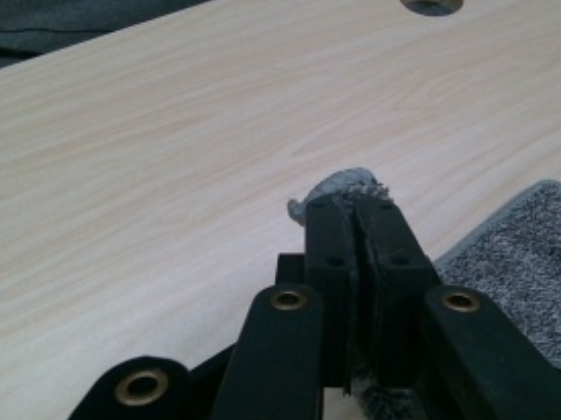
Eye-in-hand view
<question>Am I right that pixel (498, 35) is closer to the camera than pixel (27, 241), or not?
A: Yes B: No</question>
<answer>B: No</answer>
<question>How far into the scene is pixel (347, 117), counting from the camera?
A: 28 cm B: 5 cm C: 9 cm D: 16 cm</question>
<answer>A: 28 cm</answer>
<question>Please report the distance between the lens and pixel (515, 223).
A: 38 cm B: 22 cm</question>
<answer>B: 22 cm</answer>
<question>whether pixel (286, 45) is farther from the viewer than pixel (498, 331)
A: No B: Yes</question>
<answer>B: Yes</answer>
